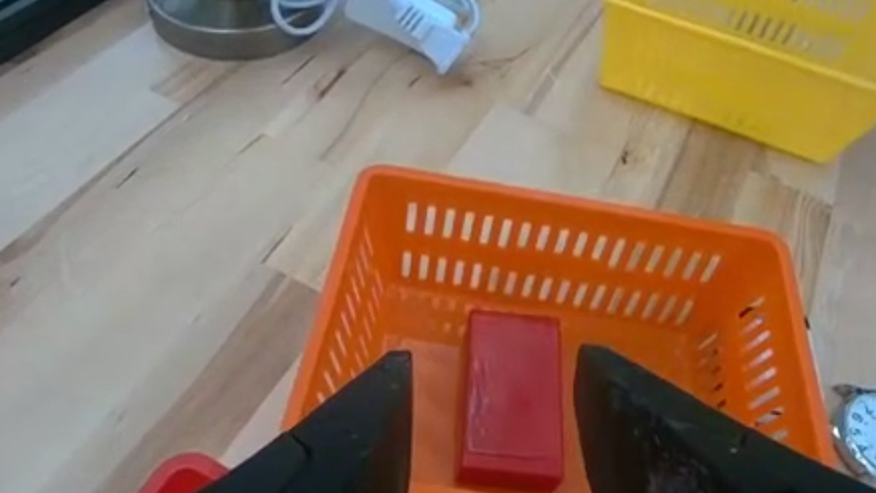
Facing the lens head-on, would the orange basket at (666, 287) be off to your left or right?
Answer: left
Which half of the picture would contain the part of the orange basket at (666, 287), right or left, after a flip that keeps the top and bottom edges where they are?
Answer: left
